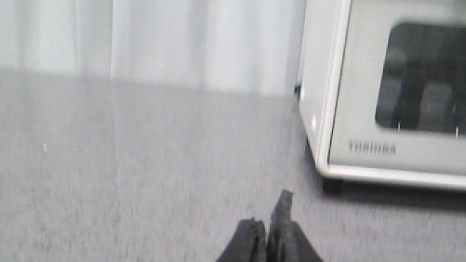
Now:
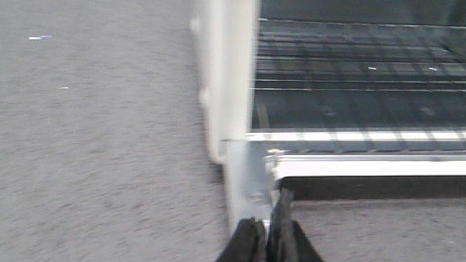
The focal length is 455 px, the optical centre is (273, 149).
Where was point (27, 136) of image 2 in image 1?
[166, 160]
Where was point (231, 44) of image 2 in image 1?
[345, 65]
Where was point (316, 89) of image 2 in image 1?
hidden
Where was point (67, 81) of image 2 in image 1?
[195, 137]
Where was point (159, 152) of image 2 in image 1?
[270, 178]
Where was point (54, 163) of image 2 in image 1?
[187, 176]
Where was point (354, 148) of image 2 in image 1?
[448, 170]
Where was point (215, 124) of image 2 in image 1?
[325, 140]
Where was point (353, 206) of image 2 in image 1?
[450, 225]
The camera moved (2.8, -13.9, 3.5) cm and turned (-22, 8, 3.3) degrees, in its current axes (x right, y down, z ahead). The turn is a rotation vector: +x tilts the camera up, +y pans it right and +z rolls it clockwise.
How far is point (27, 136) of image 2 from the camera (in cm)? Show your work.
In image 1: (166, 160)
Lens distortion: small
Without the rotation = (166, 160) rotated by (22, -8, -3.3) degrees = (81, -17)
Shift in y = -17 − 136 = -153 px
Pixels from centre = -17 − 149 = -166 px
Depth = (focal length × move down − pixels from centre × move ahead) ÷ shift = (455 × (-13.9) − (-166) × 3.5) ÷ (-153) = (-6324.5 − (-581)) ÷ (-153) = -5743.5 ÷ (-153) = 37.5 cm
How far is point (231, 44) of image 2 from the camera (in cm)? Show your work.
In image 1: (345, 65)
Lens distortion: small
Without the rotation = (345, 65) rotated by (22, -8, -3.3) degrees = (275, -141)
Shift in y = -141 − 44 = -185 px
Pixels from centre = -141 − 149 = -290 px
Depth = (focal length × move down − pixels from centre × move ahead) ÷ shift = (455 × (-13.9) − (-290) × 3.5) ÷ (-185) = (-6324.5 − (-1015)) ÷ (-185) = -5309.5 ÷ (-185) = 28.7 cm
